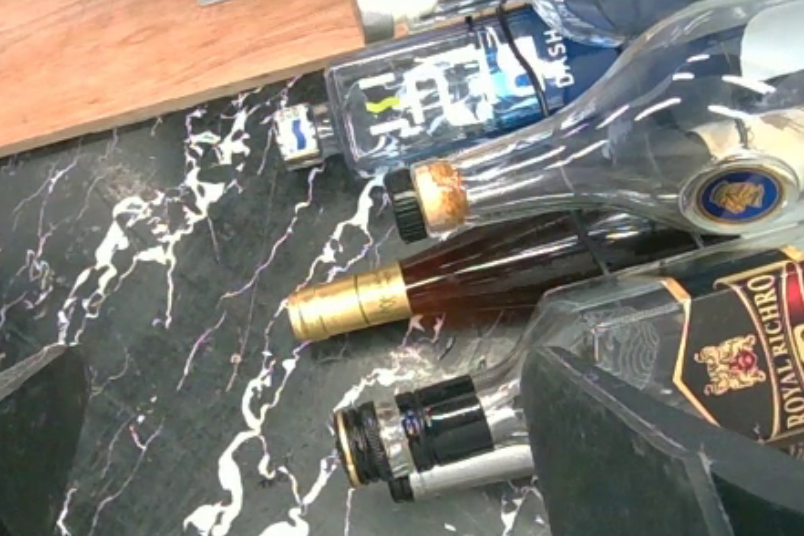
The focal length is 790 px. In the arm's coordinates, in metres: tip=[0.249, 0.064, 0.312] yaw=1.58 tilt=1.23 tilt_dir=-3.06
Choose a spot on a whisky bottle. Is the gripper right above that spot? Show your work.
Whisky bottle: at (799, 334)
Where the gripper would land: (375, 443)
Offset right in the image ≈ 0.138 m
Offset up in the image ≈ 0.028 m
Image right, in the arm's axes = (cos(yaw), sin(yaw)) = (cos(1.58), sin(1.58)) = (-0.009, 1.000)
Image up, in the arm's axes = (-sin(yaw), cos(yaw)) = (-1.000, -0.009)
Move = offset right × image right + offset up × image up = 0.138 × (-0.009, 1.000) + 0.028 × (-1.000, -0.009) = (-0.029, 0.138) m
Goal = tip + move = (0.249, 0.064) + (-0.029, 0.138) = (0.220, 0.202) m
Distance to move = √((-0.029)² + 0.138²) = 0.141 m
Lined up (within 0.02 m)? 0.141 ≥ 0.02, so no
